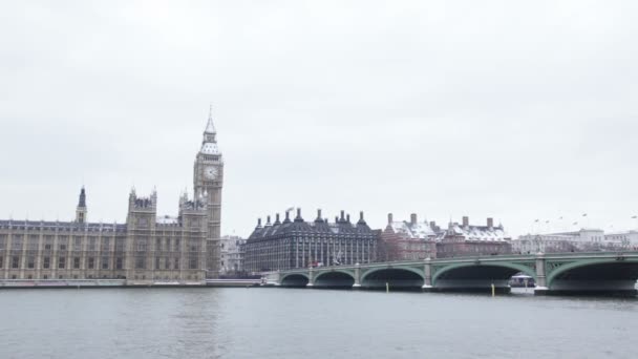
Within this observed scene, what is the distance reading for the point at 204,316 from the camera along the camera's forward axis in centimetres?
6384

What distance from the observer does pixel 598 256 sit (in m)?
74.9

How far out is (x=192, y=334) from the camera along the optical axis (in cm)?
4778

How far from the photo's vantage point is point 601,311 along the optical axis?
62.7 metres

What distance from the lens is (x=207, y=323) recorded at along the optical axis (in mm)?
56125

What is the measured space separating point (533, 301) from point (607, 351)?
4043 cm

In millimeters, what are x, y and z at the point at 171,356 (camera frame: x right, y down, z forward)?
(-8123, 9742, 37844)

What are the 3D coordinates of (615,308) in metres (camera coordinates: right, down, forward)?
(28.67, 12.43, 66.44)

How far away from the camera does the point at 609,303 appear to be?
73125mm

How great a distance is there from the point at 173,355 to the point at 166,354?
0.65 metres

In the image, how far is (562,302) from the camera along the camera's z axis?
74.8 meters

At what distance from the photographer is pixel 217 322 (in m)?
57.4

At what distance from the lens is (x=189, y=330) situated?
50.6 meters

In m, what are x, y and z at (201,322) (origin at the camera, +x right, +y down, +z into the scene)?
(-9.72, 11.90, 57.06)

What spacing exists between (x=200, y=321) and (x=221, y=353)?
19537 millimetres
